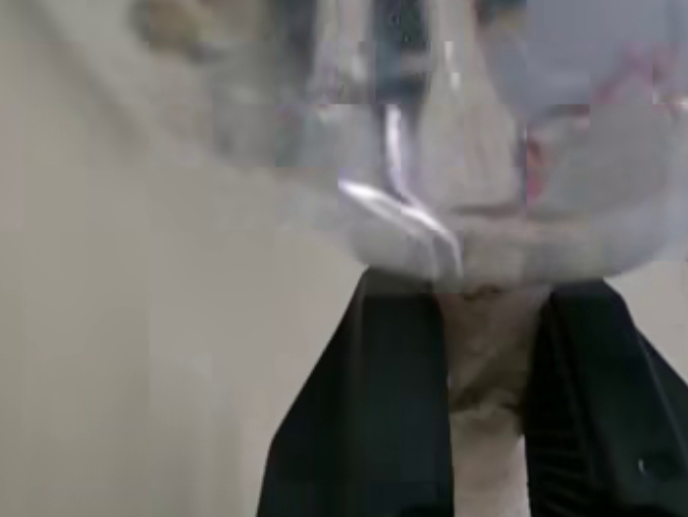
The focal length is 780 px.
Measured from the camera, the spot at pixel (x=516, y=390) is 80 mm away.
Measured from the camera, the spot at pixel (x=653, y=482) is 62 mm away.
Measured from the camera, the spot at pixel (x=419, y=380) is 67 mm away.
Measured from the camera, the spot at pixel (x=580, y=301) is 76 mm away.
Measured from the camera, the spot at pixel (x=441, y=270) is 76 mm away.
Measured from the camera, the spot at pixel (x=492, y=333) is 77 mm away.
